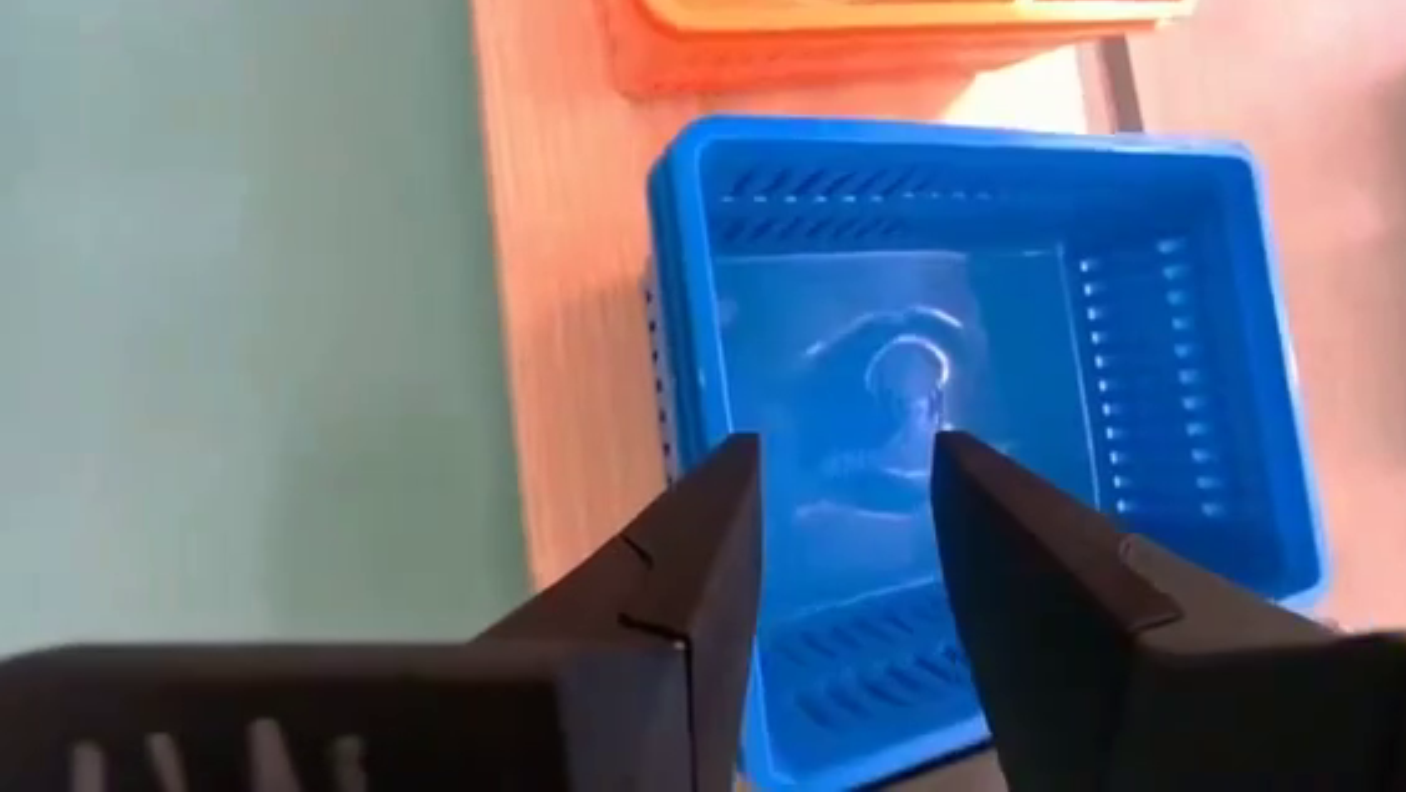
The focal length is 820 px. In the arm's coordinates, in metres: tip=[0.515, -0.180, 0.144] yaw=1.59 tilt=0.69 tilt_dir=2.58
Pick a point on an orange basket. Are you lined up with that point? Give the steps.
Orange basket: at (964, 8)
Where the gripper would land if lowered straight down: (630, 494)
Error right in the picture ≈ 0.045 m
Error up in the picture ≈ 0.103 m
Picture right, in the arm's axes = (cos(yaw), sin(yaw)) = (cos(1.59), sin(1.59)) = (-0.019, 1.000)
Picture up, in the arm's axes = (-sin(yaw), cos(yaw)) = (-1.000, -0.019)
Move = error right × picture right + error up × picture up = 0.045 × (-0.019, 1.000) + 0.103 × (-1.000, -0.019) = (-0.104, 0.043) m
New position = tip + move = (0.515, -0.180) + (-0.104, 0.043) = (0.411, -0.137) m
Distance to move = √((-0.104)² + 0.043²) = 0.113 m
Lined up (within 0.02 m)? 0.113 ≥ 0.02, so no
